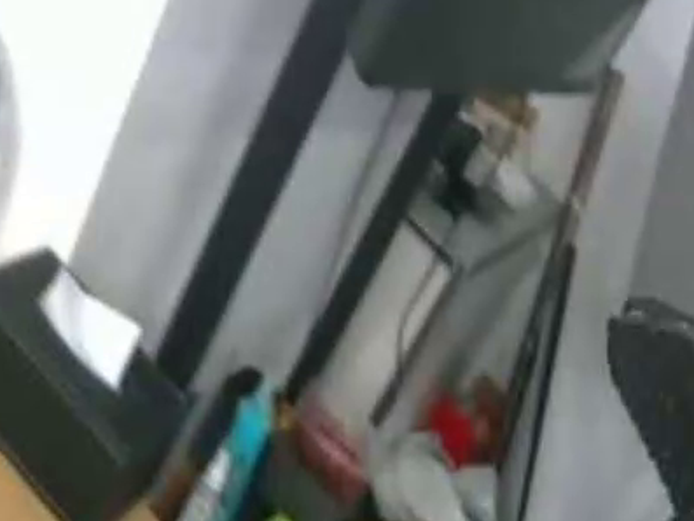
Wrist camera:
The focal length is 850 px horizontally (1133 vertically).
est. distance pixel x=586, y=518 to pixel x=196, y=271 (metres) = 2.18
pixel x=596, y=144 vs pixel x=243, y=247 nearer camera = pixel x=243, y=247
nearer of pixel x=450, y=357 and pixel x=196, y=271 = pixel x=196, y=271
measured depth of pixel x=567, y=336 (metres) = 2.80
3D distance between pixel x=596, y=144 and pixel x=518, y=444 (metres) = 0.71
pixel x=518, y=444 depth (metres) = 2.73
